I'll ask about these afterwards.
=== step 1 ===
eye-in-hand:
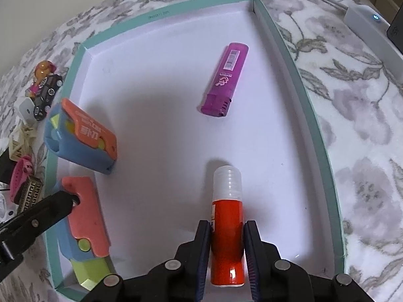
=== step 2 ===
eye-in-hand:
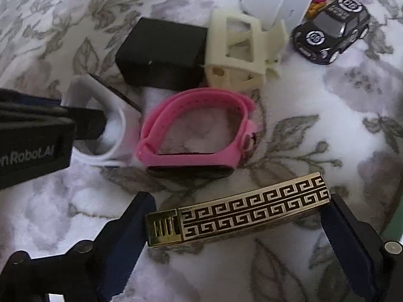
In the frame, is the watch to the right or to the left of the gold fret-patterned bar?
Left
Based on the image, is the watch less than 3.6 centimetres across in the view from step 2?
No
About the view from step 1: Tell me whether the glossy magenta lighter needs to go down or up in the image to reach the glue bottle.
Down
